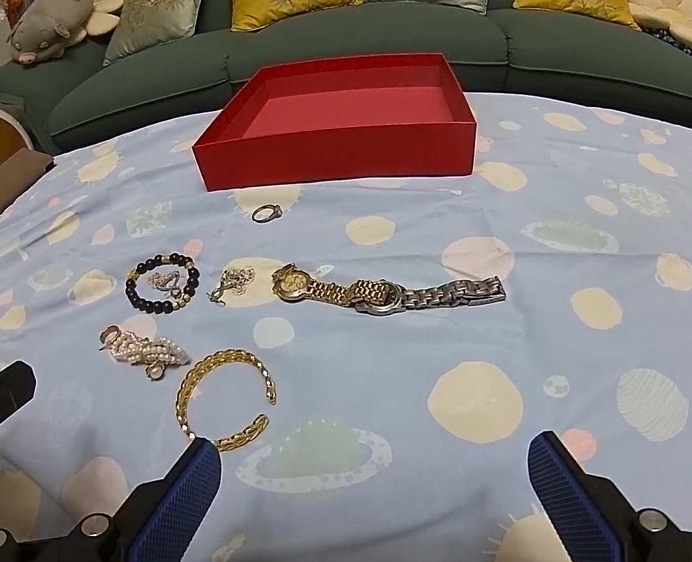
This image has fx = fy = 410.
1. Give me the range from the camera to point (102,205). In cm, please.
It's about 38.3 centimeters away.
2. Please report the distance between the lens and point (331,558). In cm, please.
Somewhere near 14.3 centimeters.
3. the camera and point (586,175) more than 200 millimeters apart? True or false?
true
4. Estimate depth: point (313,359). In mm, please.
Close to 217 millimeters.
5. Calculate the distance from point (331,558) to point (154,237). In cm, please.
Looks like 28.3 centimeters.
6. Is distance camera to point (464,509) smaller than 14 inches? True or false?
true
